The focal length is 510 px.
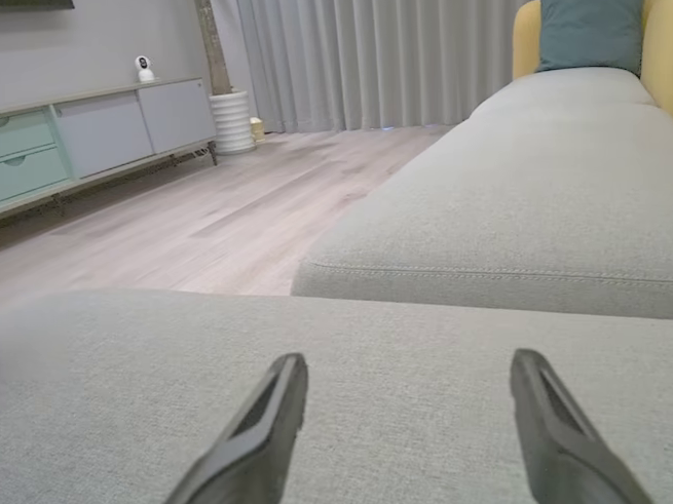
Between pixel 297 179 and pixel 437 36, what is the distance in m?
1.628

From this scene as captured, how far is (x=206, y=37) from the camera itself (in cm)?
347.6

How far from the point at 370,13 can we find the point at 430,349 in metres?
3.705

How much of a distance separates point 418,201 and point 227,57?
3439 millimetres

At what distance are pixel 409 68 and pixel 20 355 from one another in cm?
358.1

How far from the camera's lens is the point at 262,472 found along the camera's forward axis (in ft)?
0.260

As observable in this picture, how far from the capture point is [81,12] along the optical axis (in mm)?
2885

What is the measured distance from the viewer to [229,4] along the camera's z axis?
152.49 inches

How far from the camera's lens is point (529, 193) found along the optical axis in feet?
2.069

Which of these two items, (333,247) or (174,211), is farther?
(174,211)

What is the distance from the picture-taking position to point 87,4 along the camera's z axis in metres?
2.917

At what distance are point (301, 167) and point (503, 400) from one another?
271.1 cm

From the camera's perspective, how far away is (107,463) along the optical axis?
26.3 centimetres

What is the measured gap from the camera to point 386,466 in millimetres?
220

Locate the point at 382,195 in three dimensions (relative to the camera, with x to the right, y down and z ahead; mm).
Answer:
(69, -82, 762)

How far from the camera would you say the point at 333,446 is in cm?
24.1

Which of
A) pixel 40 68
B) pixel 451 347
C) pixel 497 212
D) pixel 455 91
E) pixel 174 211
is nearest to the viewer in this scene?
pixel 451 347

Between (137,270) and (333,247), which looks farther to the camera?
(137,270)

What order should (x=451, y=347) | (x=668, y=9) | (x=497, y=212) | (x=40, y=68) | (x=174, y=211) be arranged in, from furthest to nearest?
(x=40, y=68) → (x=174, y=211) → (x=668, y=9) → (x=497, y=212) → (x=451, y=347)

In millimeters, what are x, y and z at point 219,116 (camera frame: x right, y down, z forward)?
(-720, -834, 3450)

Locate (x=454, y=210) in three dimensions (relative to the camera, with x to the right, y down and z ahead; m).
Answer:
(0.146, -0.051, 0.629)

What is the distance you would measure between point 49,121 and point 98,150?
9.55 inches

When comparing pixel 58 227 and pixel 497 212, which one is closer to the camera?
pixel 497 212
